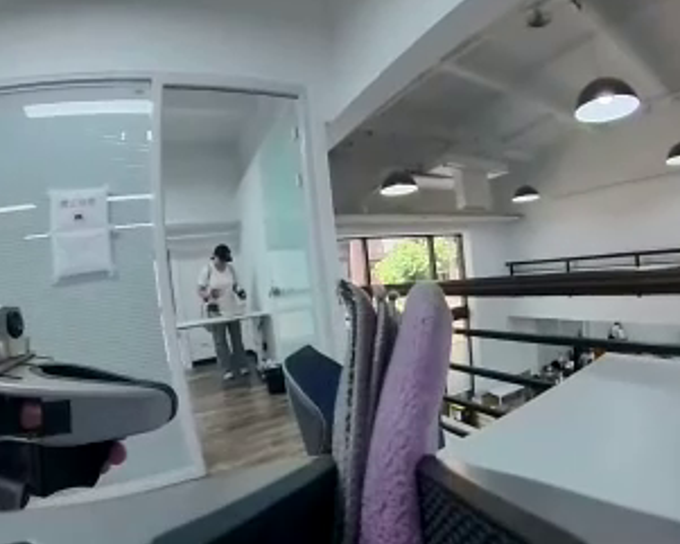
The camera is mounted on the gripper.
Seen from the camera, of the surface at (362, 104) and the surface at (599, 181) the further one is the surface at (599, 181).
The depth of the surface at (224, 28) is 2.1 m.
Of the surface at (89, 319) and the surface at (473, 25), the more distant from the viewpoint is the surface at (89, 319).
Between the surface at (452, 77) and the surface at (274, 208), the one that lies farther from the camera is the surface at (452, 77).
